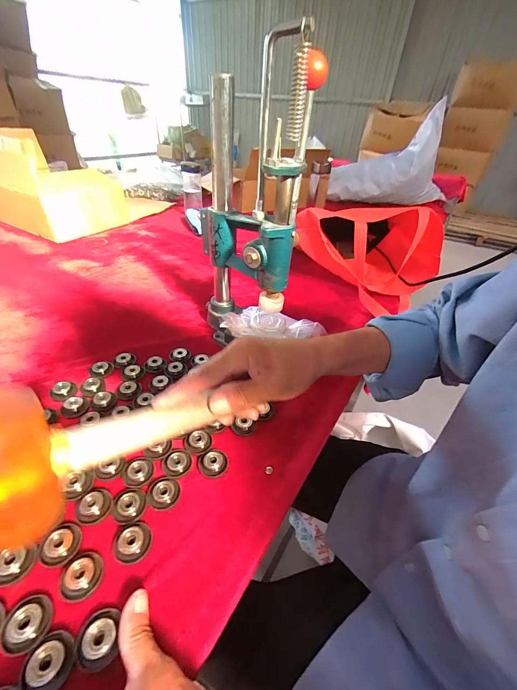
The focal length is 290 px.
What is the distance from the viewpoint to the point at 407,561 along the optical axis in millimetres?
344

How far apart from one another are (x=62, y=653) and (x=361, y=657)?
0.322 metres

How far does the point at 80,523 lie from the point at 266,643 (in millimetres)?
293

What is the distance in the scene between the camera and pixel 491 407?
26.7 centimetres

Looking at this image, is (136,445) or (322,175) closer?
(136,445)

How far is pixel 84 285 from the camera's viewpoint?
0.627 m

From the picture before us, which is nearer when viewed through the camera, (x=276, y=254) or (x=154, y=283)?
(x=276, y=254)

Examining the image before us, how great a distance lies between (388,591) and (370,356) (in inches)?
10.99

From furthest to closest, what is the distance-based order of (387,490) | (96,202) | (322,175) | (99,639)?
(322,175)
(96,202)
(387,490)
(99,639)

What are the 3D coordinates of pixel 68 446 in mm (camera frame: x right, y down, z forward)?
(-132, 71, 201)

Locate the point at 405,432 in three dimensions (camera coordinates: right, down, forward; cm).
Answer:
(39.4, 23.5, 77.4)

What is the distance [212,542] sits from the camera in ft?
0.885

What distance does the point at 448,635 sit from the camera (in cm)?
30.0

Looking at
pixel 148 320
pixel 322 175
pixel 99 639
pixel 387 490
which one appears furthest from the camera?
pixel 322 175

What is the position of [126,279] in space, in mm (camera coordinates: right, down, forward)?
(-306, -152, 669)

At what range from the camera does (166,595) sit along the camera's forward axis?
239mm

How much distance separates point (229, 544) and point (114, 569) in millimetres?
100

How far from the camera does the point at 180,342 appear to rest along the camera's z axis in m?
0.499

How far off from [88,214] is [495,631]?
1168mm

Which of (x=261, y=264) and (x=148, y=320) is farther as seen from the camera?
(x=148, y=320)

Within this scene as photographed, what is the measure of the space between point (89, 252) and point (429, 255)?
2.800ft

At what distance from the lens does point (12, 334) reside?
1.609 feet

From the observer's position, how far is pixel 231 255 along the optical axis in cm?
46.2
